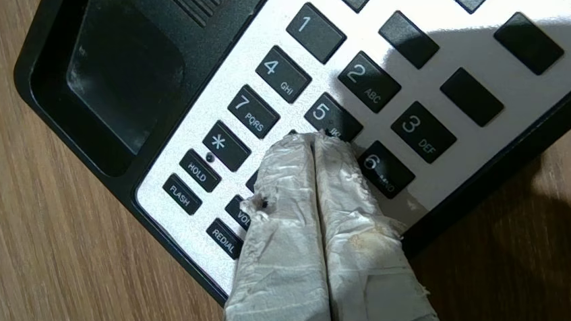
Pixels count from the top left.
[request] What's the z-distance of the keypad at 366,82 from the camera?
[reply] ~12.4 centimeters
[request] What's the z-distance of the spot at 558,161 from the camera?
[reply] ~14.5 centimeters
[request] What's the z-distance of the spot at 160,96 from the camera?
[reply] ~15.4 centimeters
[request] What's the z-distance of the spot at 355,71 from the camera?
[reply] ~12.3 centimeters
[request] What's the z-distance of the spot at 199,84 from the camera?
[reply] ~14.2 centimeters
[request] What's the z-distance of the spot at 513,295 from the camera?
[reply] ~15.9 centimeters
